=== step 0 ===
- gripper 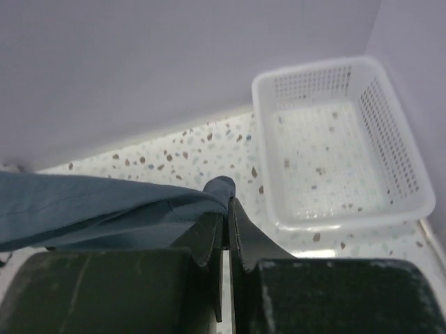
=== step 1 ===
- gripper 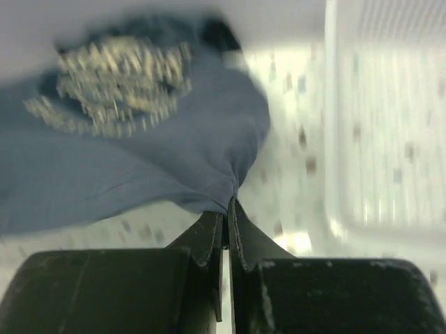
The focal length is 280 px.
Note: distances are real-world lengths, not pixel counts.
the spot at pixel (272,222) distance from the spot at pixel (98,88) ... 32.7 cm
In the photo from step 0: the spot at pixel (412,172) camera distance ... 46.5 cm
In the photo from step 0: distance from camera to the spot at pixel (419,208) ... 42.4 cm
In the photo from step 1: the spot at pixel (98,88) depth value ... 41.3 cm
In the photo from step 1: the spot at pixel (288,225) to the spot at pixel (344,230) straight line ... 7.3 cm
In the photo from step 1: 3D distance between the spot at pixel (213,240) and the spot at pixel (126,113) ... 36.0 cm
